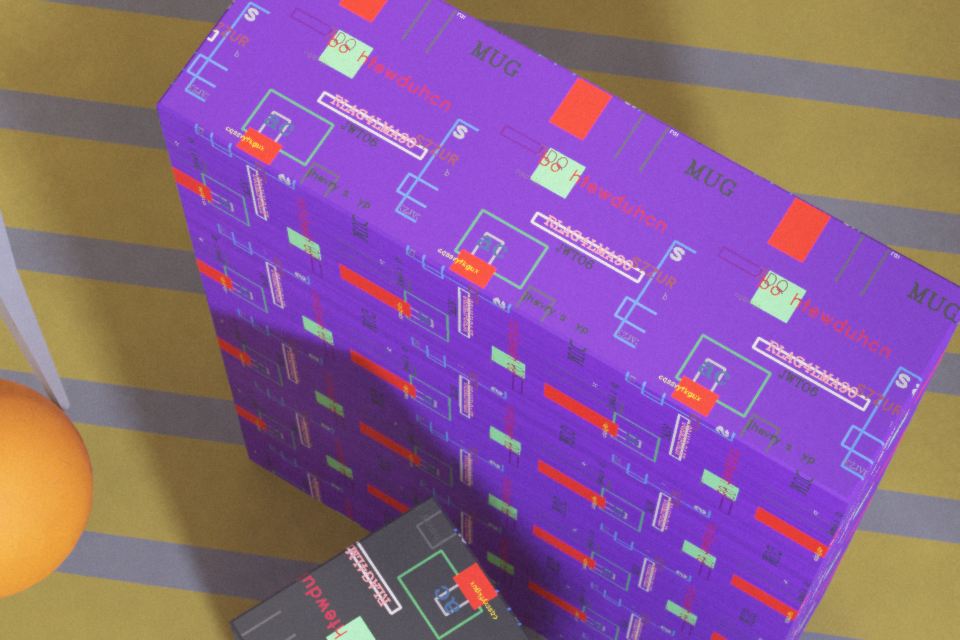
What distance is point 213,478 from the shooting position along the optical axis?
0.865m

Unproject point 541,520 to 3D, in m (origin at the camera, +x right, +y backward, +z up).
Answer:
(0.018, -0.727, -0.058)

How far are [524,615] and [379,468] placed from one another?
0.088 meters

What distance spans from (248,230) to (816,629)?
0.290 metres

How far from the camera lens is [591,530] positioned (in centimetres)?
70.8

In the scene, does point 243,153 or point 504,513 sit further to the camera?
point 504,513

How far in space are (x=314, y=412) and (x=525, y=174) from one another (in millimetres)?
186

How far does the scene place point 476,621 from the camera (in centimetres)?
62.1

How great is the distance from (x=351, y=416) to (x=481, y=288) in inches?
6.45

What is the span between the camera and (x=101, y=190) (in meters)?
0.905

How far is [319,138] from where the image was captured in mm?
607

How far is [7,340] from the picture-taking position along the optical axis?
88.3 cm

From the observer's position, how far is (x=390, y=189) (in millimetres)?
602

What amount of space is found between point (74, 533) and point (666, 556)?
7.08 inches

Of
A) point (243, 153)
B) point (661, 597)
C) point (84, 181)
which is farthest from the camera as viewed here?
point (84, 181)

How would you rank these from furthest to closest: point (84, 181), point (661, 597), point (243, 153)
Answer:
point (84, 181)
point (661, 597)
point (243, 153)

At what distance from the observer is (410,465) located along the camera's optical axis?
757 millimetres

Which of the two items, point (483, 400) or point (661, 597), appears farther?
point (661, 597)

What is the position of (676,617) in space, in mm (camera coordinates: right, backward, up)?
(58, -734, -87)

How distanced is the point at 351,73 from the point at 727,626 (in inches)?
8.05

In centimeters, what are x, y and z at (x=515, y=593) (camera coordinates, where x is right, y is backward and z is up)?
(1.2, -81.6, -8.9)

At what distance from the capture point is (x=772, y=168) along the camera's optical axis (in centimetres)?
90.9
